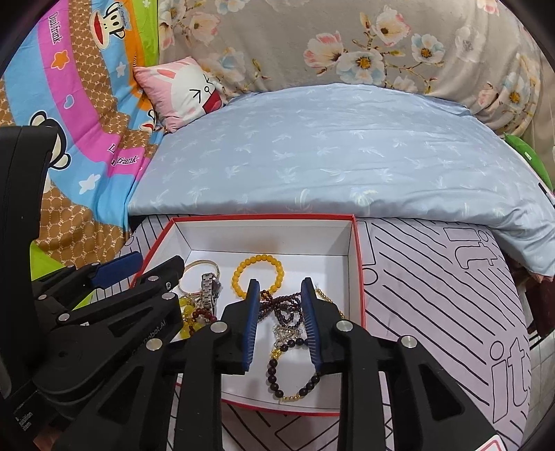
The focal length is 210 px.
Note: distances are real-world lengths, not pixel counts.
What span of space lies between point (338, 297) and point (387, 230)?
12.4cm

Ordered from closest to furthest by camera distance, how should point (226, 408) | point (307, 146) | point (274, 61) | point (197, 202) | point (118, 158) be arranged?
point (226, 408)
point (197, 202)
point (307, 146)
point (118, 158)
point (274, 61)

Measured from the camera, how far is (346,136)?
43.1 cm

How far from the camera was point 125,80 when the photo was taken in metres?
0.474

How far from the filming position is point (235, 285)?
0.246 metres

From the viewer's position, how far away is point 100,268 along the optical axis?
11.8 centimetres

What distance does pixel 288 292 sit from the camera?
0.235 m

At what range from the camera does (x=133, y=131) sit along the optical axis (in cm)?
53.9

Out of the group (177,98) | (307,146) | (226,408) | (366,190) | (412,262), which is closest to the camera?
(226,408)

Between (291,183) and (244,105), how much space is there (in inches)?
25.77

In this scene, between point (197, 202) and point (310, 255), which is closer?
point (310, 255)

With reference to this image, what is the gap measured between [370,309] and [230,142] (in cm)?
46.6

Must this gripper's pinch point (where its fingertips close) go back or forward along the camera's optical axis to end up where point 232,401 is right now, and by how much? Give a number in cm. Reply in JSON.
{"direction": "back", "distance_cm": 2.1}

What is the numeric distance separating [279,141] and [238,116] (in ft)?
1.103

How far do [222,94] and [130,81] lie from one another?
0.473 m

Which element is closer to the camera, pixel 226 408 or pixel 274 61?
pixel 226 408

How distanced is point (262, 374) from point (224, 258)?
0.159m

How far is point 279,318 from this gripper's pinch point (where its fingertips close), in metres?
0.095

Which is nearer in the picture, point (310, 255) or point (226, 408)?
point (226, 408)

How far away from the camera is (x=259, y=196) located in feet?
1.020

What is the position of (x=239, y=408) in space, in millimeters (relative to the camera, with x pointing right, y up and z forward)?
(-37, -163, 150)

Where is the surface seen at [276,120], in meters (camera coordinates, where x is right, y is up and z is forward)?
(-0.007, 0.327, 0.564)

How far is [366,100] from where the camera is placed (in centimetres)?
66.5

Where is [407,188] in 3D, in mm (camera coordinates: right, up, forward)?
(195, 68, 280)

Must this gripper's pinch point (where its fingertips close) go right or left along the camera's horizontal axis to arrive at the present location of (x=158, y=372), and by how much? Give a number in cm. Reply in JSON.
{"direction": "left", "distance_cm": 4.0}

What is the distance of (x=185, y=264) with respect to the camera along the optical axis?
286 millimetres

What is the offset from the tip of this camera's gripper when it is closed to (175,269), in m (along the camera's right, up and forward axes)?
(-0.076, 0.010, 0.013)
